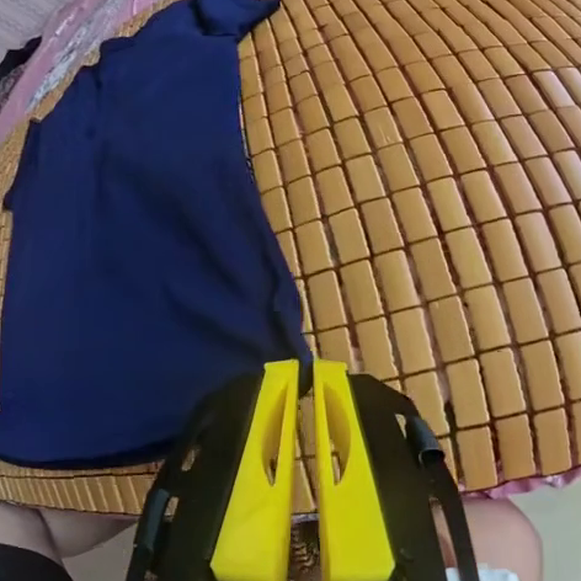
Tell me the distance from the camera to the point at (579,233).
It's about 0.185m away.
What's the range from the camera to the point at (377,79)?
It's roughly 0.282m from the lens.
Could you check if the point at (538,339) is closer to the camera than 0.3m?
Yes
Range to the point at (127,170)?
I'd estimate 0.381m.
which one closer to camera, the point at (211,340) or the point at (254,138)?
Looks like the point at (211,340).
